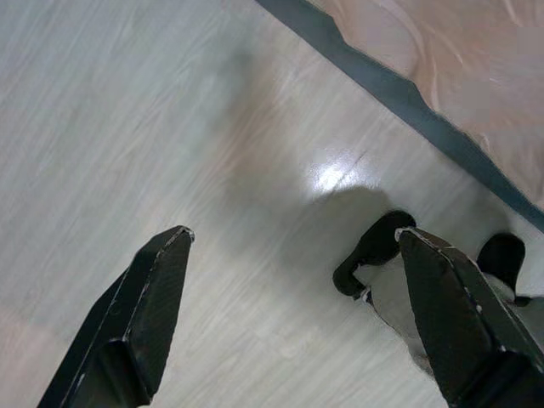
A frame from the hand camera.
- pixel 349,218 depth from viewpoint: 0.64 metres
- pixel 140,48 observed depth: 0.64 metres
- pixel 443,220 camera distance: 0.62 metres
- the pale wood floor at 127,127 camera range: 0.67 metres
- depth at pixel 366,356: 0.68 metres
- depth reading for pixel 225,27: 0.63 metres
- pixel 291,21 camera distance: 0.61 metres
